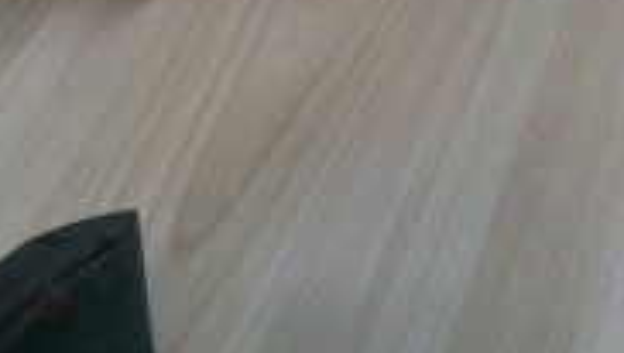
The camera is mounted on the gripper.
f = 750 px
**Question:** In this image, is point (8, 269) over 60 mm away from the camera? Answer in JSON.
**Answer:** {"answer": true}

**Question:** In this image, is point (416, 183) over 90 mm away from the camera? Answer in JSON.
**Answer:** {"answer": true}

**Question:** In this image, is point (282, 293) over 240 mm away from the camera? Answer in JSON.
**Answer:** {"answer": false}

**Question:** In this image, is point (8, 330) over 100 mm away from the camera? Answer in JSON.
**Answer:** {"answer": false}

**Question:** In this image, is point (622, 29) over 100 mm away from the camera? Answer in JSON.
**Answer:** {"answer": true}

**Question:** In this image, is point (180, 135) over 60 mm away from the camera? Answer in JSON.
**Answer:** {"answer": true}

